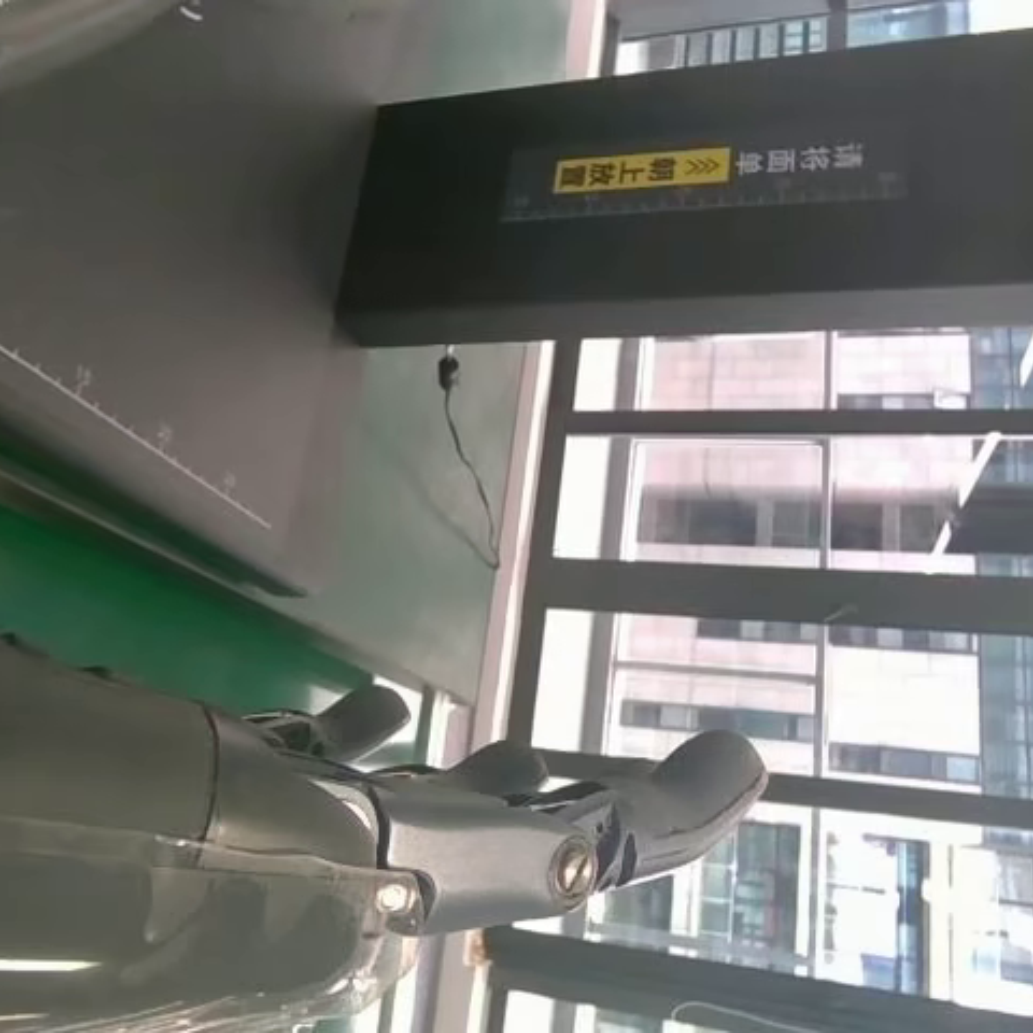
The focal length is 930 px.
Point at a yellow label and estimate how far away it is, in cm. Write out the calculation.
Pixel: (651, 171)
Edges: (555, 178), (731, 165)
Apparent span = √((731 - 555)² + (178 - 165)²) = 176 px
True span ≈ 9.1 cm
Depth = focal length · true span / apparent span = 930 · 9.1 / 176 = 48.1 cm
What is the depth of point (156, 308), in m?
0.370
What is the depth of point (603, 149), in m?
0.490
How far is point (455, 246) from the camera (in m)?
0.497
